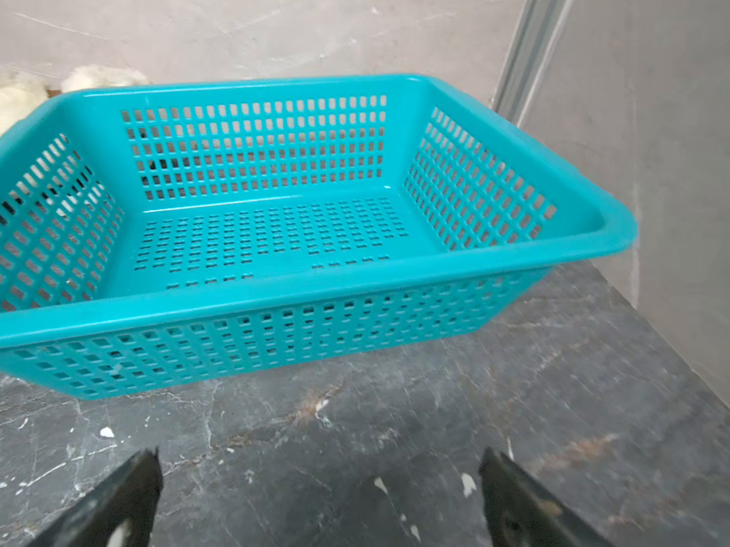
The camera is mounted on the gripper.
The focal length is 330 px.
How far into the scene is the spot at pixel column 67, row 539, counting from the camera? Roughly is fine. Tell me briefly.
About 6cm from the camera.
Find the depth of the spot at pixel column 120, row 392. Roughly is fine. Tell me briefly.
Roughly 18cm.
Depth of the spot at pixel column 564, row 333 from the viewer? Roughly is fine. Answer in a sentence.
I'd say 26cm.
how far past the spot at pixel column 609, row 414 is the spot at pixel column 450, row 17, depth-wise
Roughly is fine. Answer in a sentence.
The spot at pixel column 450, row 17 sits 18cm further back.
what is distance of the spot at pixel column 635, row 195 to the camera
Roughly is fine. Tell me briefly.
36cm or so.
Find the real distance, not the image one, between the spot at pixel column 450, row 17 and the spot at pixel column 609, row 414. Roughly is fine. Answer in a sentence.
It's about 41cm.
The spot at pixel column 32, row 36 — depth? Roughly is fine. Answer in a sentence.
That's 32cm.
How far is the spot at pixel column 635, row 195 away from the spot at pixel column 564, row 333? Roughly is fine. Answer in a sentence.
It comes to 19cm.
